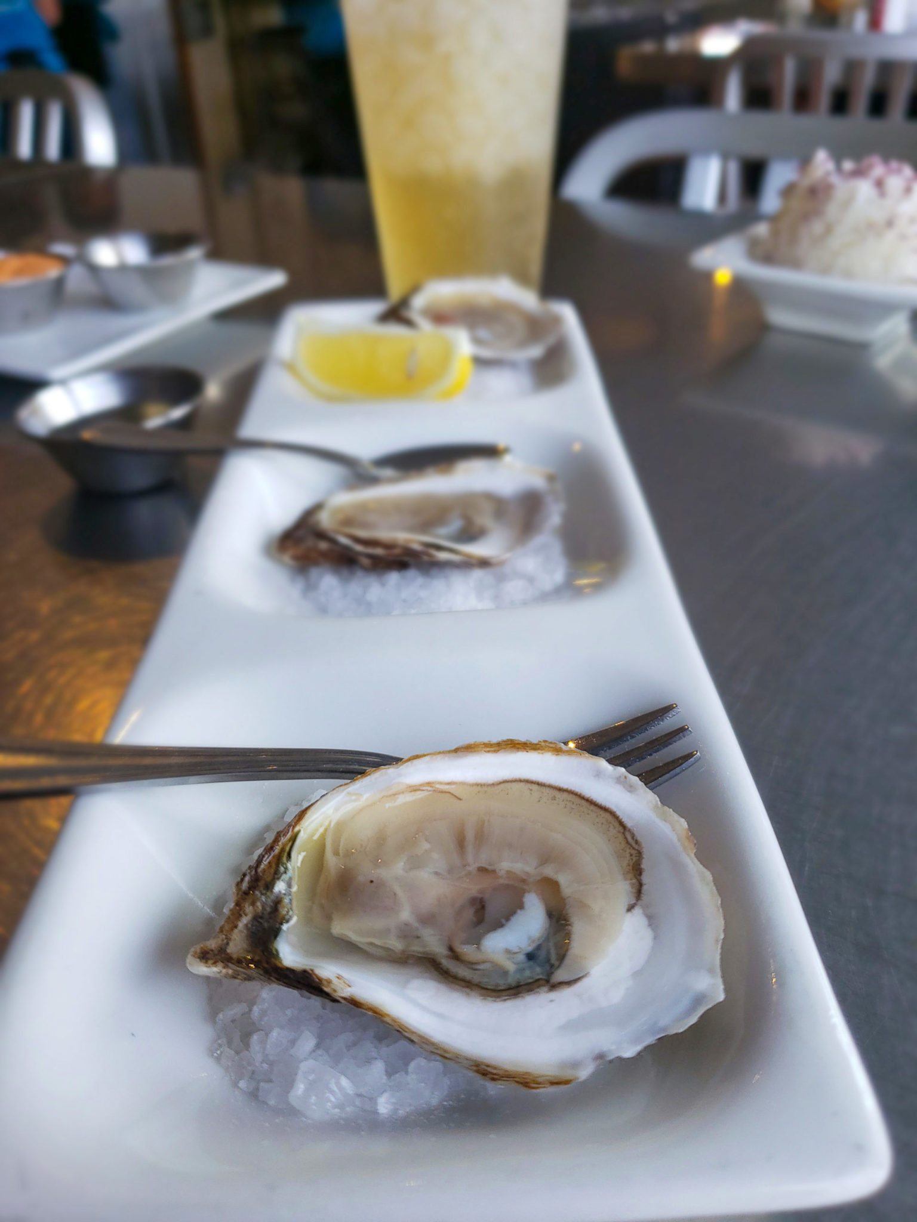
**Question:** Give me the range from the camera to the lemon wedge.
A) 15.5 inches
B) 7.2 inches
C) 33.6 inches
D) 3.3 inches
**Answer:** A) 15.5 inches

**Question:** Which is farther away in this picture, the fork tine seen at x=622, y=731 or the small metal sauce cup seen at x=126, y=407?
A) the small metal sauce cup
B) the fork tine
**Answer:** A) the small metal sauce cup

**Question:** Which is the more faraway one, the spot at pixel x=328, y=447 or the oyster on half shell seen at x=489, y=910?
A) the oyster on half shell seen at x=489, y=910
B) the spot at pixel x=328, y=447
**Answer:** B) the spot at pixel x=328, y=447

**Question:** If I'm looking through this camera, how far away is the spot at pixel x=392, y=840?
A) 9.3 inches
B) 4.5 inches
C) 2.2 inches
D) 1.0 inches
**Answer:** A) 9.3 inches

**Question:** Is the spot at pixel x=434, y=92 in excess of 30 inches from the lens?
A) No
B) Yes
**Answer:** A) No

